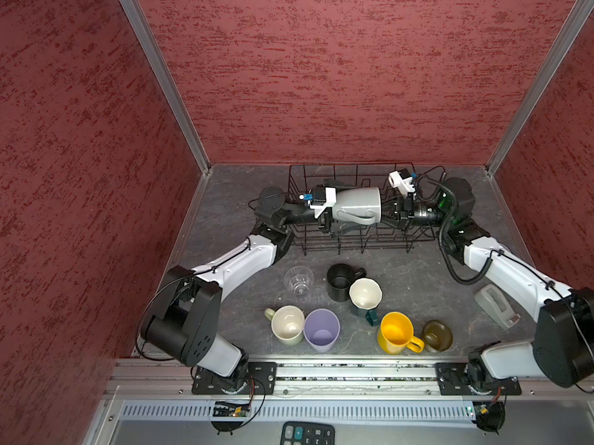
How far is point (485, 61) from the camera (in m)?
0.935
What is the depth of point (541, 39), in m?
0.892
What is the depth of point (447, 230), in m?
0.637
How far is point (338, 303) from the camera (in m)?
0.882
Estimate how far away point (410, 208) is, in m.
0.654
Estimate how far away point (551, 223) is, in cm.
93.8
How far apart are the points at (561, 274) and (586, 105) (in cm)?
48.8
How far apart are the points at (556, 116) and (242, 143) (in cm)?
108.6
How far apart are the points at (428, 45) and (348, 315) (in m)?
0.823
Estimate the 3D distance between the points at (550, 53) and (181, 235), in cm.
134.8
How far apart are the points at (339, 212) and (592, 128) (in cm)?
72.5
